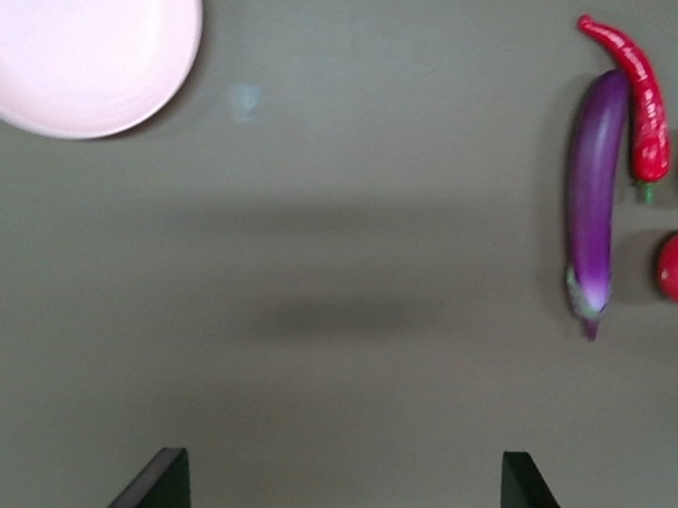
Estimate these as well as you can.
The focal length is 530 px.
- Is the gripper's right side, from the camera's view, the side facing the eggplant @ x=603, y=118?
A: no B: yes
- B
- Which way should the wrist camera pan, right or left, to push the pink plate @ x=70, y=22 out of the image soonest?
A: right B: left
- A
